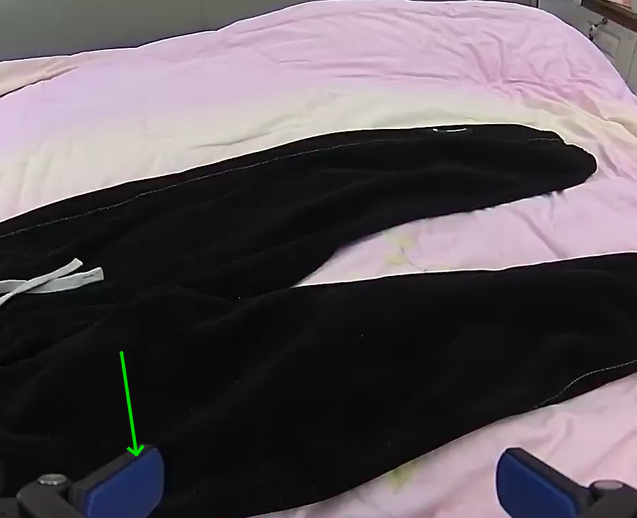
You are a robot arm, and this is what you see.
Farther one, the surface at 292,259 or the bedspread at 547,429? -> the surface at 292,259
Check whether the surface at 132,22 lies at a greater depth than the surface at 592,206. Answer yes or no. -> yes
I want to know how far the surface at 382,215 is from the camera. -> 23.1 in
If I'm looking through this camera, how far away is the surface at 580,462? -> 14.8 in
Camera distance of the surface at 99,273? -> 20.3 in
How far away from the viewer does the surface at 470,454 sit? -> 15.0 in
